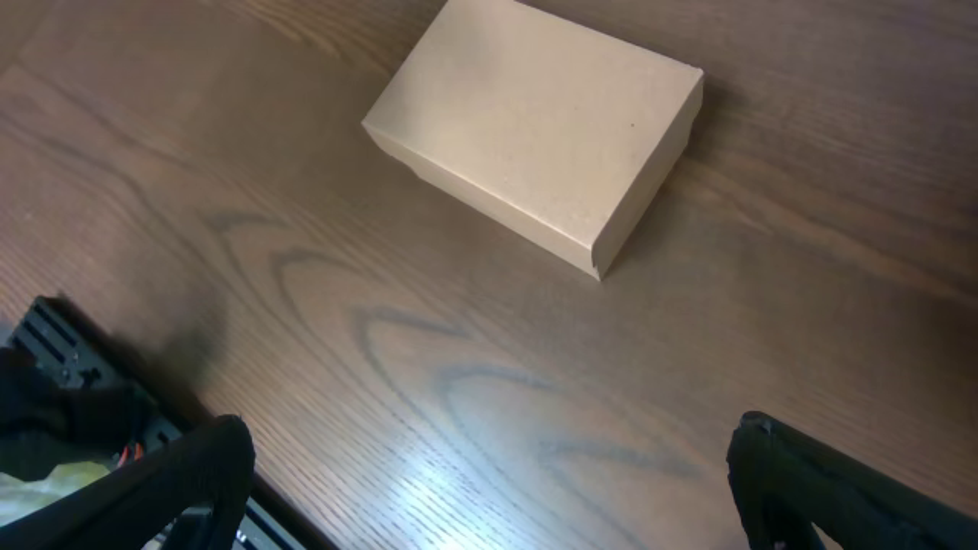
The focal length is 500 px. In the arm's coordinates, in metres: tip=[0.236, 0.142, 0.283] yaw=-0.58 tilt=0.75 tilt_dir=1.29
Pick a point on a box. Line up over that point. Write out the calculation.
Box: at (527, 112)
Going straight down, the gripper lands at: (593, 427)
Gap right in the picture ≈ -0.024 m
Gap up in the picture ≈ 0.202 m
Picture right, in the arm's axes = (cos(yaw), sin(yaw)) = (cos(-0.58), sin(-0.58)) = (0.836, -0.548)
Picture up, in the arm's axes = (-sin(yaw), cos(yaw)) = (0.548, 0.836)
Move = gap right × picture right + gap up × picture up = -0.024 × (0.836, -0.548) + 0.202 × (0.548, 0.836) = (0.091, 0.182) m
Target = tip + move = (0.236, 0.142) + (0.091, 0.182) = (0.327, 0.324) m
Length of the move = √(0.091² + 0.182²) = 0.203 m
Already lined up (within 0.02 m)? 0.203 ≥ 0.02, so no
